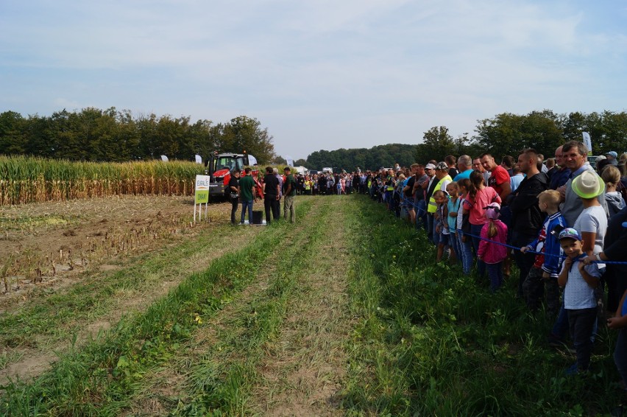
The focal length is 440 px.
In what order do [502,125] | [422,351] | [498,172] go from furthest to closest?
[502,125] → [498,172] → [422,351]

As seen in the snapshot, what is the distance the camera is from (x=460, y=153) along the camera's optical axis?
43.4 metres

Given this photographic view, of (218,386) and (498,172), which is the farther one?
(498,172)

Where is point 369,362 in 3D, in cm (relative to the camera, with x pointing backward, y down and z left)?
(-430, 149, -54)

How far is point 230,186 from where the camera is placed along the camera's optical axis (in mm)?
15039

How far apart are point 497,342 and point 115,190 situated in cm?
2400

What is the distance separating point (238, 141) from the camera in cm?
5866

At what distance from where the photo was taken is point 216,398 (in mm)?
3602

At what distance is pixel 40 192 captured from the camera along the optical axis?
64.9 feet

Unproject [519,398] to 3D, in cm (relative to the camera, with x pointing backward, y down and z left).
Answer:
(-346, 148, -161)

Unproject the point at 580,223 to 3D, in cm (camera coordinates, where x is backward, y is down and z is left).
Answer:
(-391, 13, -236)

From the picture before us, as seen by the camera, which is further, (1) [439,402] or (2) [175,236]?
(2) [175,236]

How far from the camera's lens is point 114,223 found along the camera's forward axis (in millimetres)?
13734

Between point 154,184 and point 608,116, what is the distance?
3838cm

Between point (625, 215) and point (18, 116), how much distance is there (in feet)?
259

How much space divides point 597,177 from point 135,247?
9.39 meters

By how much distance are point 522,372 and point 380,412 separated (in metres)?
1.31

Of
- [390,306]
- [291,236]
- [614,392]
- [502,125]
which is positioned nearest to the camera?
[614,392]

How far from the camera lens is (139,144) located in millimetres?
56844

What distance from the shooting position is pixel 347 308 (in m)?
5.81

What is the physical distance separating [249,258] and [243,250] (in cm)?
81

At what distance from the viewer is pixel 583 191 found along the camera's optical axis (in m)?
3.94

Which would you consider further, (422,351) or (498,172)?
(498,172)
